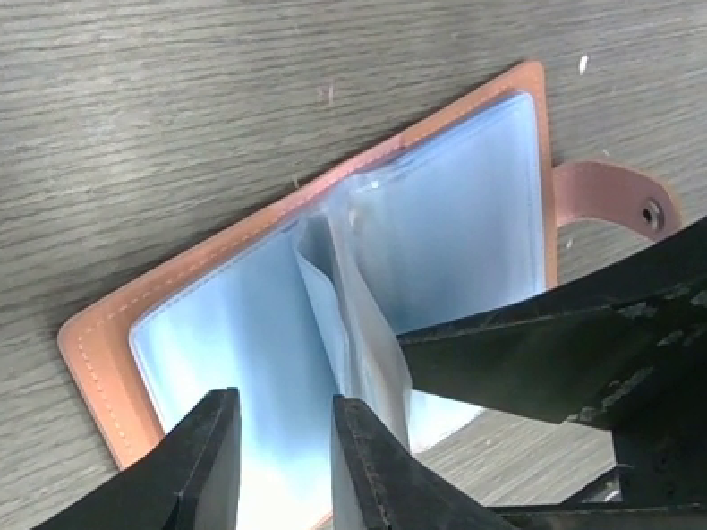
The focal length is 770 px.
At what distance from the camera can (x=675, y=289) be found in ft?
0.61

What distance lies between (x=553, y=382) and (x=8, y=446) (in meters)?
0.14

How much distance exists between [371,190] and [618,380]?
0.277ft

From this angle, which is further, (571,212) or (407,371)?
(571,212)

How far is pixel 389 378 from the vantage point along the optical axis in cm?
21.5

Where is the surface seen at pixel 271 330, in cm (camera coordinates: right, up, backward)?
(-2.1, -1.7, -19.4)

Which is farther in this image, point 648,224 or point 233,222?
point 648,224

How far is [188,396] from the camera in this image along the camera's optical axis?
0.18m

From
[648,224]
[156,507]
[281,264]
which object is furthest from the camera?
[648,224]

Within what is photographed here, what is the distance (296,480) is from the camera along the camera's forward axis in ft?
0.71

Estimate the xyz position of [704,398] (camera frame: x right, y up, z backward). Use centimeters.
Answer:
(8.9, -3.4, -20.2)

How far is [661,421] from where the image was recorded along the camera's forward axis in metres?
0.21

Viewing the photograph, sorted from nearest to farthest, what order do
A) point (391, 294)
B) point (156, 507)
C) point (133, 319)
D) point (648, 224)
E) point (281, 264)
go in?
1. point (156, 507)
2. point (133, 319)
3. point (281, 264)
4. point (391, 294)
5. point (648, 224)

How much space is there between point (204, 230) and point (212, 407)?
59mm

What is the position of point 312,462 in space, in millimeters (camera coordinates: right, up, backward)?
(-12, -57, -219)

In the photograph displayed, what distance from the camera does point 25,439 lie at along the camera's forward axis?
6.43 inches

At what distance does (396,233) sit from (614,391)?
7.5 cm

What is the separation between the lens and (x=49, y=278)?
0.514 feet

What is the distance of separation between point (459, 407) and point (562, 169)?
8.5cm

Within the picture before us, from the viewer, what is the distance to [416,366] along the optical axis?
0.694ft

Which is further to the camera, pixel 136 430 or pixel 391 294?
pixel 391 294

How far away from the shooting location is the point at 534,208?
0.816 ft

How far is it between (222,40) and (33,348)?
0.08 m
